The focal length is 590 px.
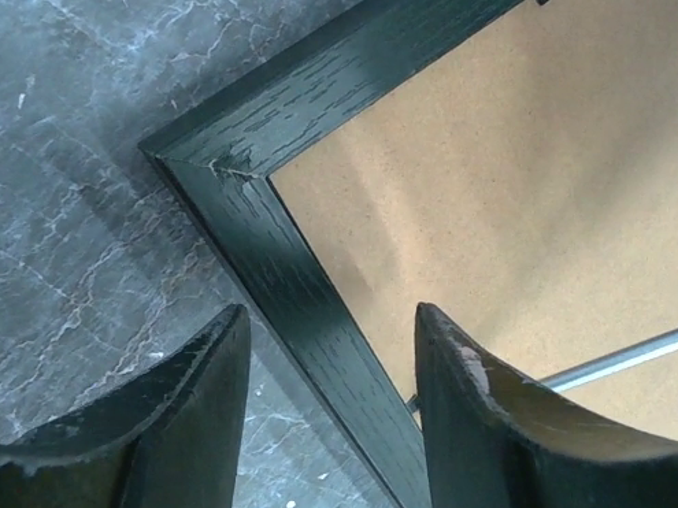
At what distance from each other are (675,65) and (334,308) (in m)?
0.146

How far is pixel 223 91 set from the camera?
0.147 metres

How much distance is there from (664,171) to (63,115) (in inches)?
7.64

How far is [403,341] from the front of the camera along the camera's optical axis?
178 millimetres

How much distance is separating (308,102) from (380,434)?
9.8cm

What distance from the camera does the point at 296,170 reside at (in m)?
0.149

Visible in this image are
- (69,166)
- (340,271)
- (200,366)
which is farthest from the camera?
(340,271)

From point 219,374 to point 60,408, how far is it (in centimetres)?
7.2

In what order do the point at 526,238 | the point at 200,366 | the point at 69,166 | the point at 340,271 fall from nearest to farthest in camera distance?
1. the point at 200,366
2. the point at 69,166
3. the point at 340,271
4. the point at 526,238

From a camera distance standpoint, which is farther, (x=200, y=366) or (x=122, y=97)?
(x=122, y=97)

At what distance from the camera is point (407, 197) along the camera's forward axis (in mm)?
166

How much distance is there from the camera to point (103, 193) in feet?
0.477

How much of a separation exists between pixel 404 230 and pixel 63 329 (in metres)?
0.094

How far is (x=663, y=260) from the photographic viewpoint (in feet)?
0.724

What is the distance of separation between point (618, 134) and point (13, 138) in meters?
0.179

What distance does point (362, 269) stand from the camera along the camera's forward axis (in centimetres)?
16.4

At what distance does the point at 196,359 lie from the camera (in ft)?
0.343

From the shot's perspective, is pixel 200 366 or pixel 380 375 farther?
pixel 380 375

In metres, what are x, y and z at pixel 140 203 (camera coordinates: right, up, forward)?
(-0.050, 0.013, 0.150)

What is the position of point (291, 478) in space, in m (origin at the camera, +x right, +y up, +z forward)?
(-0.015, -0.073, 0.193)

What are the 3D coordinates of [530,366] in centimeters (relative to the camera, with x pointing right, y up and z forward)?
(6.6, -3.9, 20.5)

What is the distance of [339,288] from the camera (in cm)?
16.2

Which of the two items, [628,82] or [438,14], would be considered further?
[628,82]
